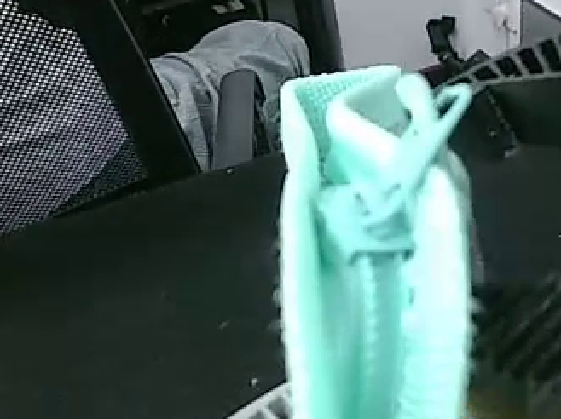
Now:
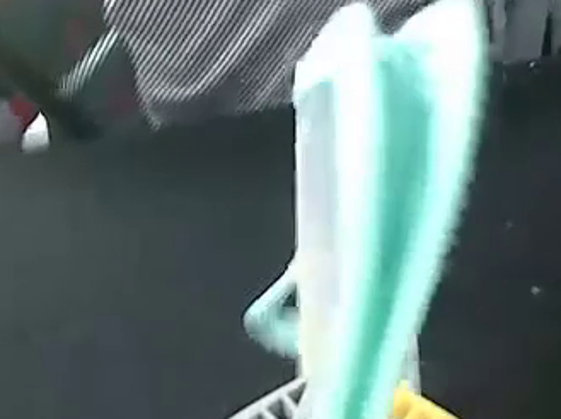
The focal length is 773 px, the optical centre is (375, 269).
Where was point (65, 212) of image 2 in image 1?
out of view
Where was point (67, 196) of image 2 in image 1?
out of view
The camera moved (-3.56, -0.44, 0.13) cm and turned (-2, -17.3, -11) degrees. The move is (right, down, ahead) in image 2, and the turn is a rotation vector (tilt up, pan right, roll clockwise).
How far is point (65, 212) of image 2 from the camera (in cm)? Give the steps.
Same point in image 1: out of view, so can't triangulate
Depth: about 51.5 cm
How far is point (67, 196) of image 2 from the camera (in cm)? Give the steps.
Same point in image 1: out of view, so can't triangulate
Depth: about 52.9 cm
